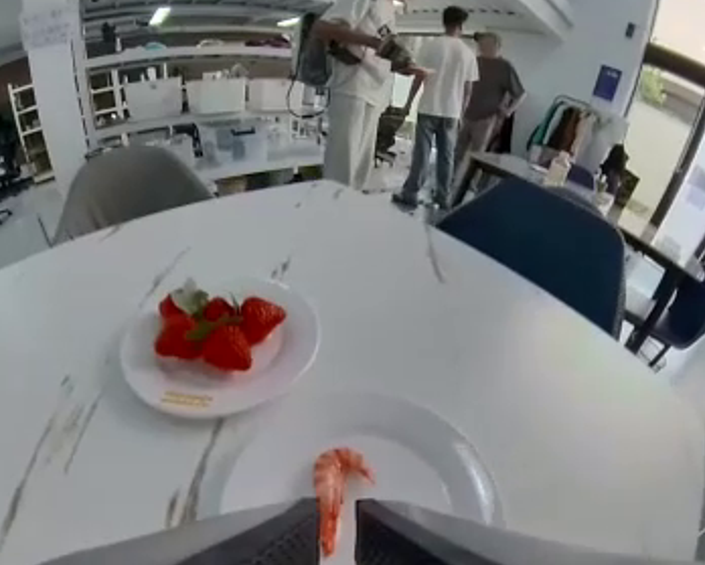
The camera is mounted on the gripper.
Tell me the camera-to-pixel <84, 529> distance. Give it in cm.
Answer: 10.9
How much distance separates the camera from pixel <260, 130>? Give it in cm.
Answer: 224.7
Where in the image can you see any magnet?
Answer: not in this picture
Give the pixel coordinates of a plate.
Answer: <464, 450>
